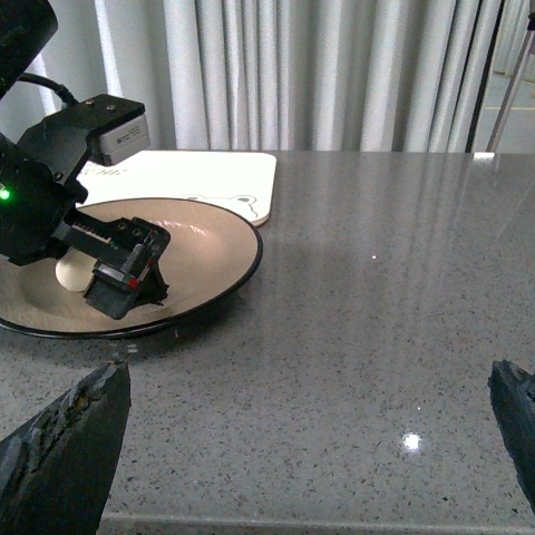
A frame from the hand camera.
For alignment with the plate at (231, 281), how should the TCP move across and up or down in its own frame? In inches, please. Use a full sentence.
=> The alignment correction needed for the plate at (231, 281) in the gripper's own frame is 1.3 inches left and 3.9 inches down.
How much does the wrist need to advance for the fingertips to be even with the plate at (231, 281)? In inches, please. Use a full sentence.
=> Depth-wise, along the approach, the plate at (231, 281) lies in front of the fingers by 8.0 inches.
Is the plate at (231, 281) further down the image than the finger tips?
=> No.
